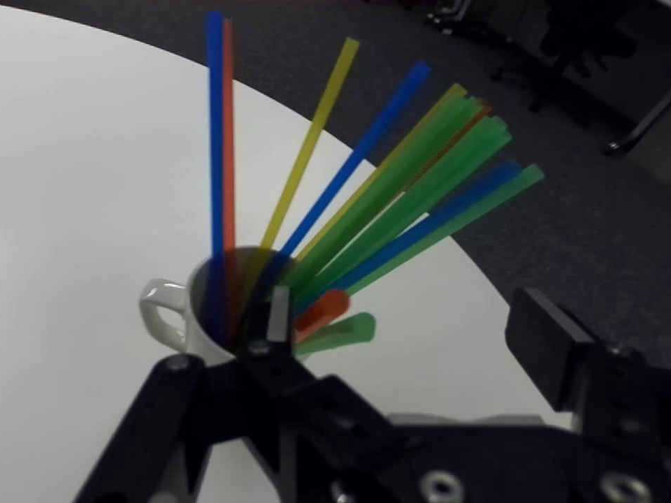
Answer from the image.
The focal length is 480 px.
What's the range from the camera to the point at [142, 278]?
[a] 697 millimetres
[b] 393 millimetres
[b]
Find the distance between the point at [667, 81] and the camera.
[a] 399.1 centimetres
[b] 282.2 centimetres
[b]
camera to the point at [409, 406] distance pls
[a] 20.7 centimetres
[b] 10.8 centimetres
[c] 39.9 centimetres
[c]
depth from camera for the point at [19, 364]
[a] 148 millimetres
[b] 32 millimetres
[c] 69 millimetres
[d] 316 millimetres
[d]
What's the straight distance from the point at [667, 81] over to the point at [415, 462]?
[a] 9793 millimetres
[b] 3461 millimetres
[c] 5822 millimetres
[b]
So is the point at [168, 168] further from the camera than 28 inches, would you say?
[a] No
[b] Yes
[a]
